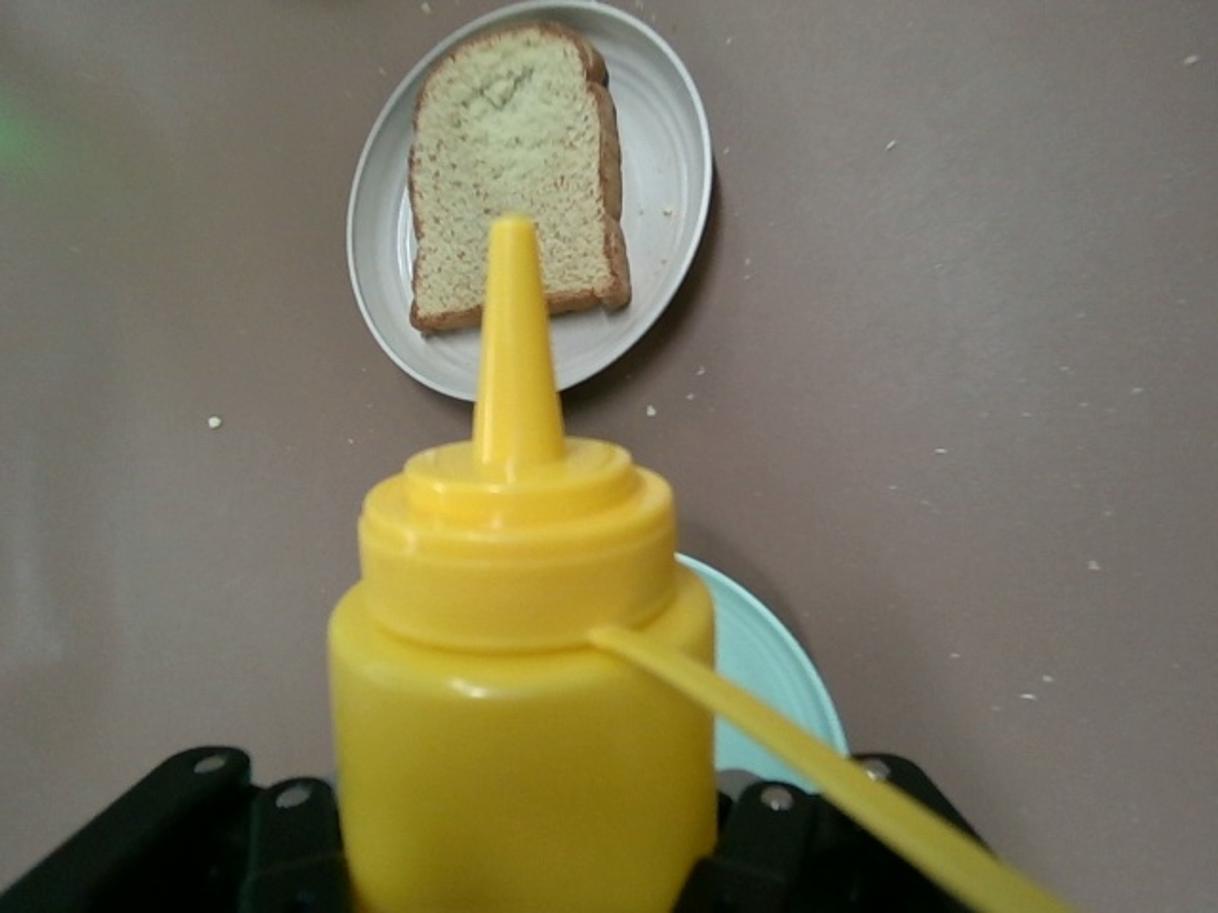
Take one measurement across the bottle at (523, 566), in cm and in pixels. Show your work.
Actual span ≈ 3.9 cm
Endpoints: (360, 566), (680, 566)
Span in pixels = 680 − 360 = 320 px
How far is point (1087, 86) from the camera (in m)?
0.290
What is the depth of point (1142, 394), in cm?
27.4
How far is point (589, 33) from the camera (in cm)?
35.8
